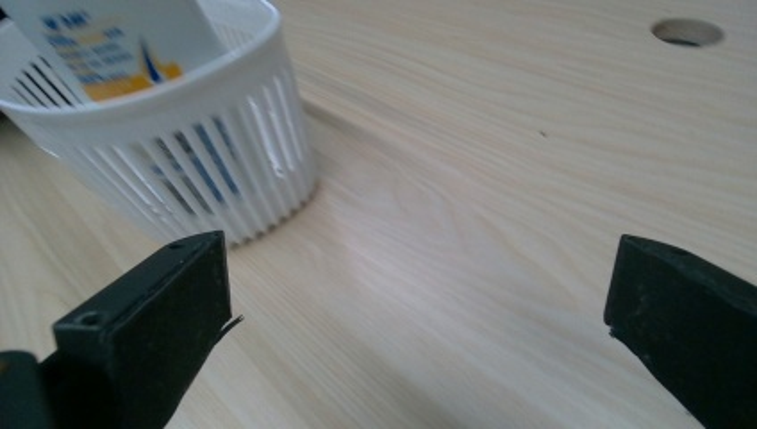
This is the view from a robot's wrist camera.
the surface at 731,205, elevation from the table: 0.0 cm.
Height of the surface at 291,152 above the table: 4.5 cm.
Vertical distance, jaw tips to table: 8.0 cm.
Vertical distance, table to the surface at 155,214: 4.1 cm.
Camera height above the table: 17.1 cm.
